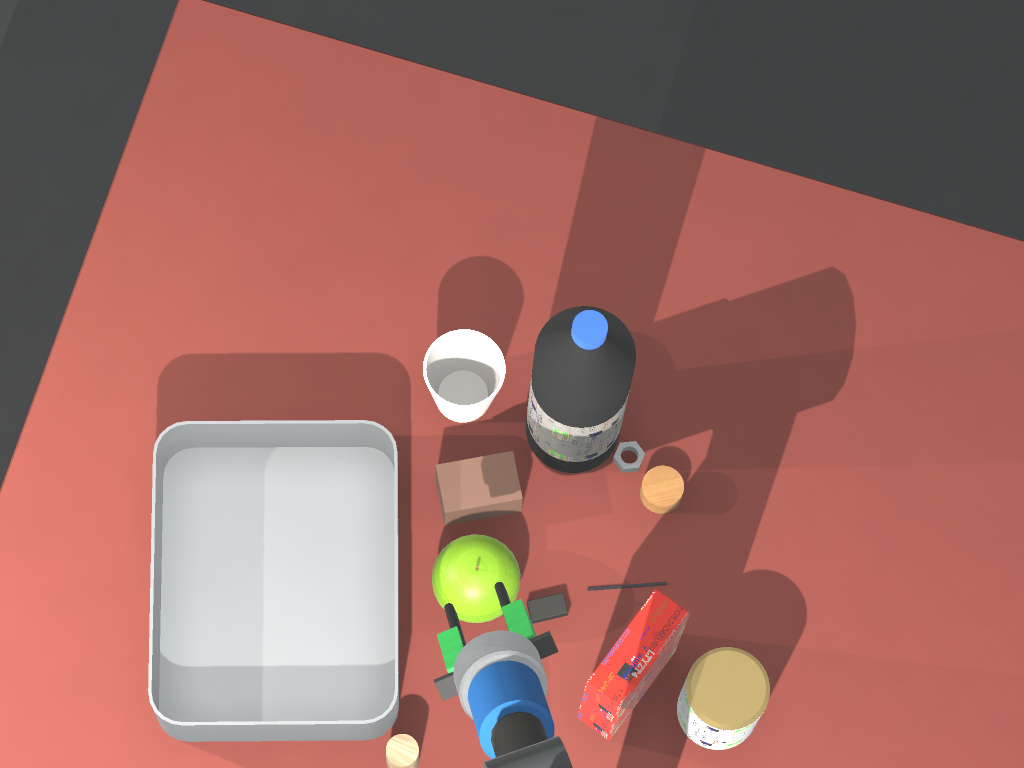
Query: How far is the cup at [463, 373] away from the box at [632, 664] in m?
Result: 0.4 meters
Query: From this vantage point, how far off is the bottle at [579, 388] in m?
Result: 2.6 meters
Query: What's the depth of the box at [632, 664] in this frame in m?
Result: 2.7 meters
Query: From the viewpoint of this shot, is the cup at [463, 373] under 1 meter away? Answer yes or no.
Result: No
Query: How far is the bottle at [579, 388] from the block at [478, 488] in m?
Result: 0.2 meters
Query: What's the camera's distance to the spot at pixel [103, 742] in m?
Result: 2.8 meters
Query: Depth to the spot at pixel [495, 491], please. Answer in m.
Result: 2.8 meters
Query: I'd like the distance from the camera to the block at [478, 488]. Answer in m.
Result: 2.8 meters
